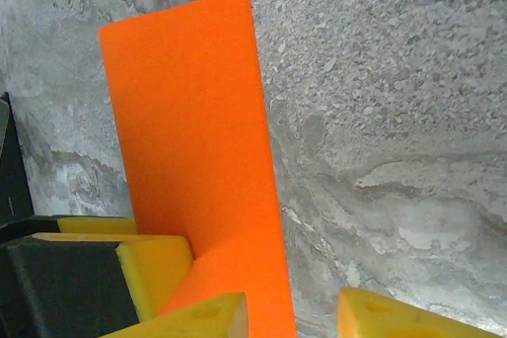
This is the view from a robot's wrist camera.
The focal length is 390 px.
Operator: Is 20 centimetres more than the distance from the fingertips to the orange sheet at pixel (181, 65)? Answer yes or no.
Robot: Yes.
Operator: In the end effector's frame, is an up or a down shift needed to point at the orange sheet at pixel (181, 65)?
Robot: Up.
